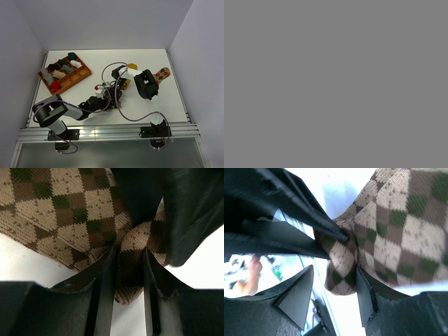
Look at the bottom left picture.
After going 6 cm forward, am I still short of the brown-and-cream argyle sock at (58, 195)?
No
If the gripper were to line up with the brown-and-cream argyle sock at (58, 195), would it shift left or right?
Hmm, left.
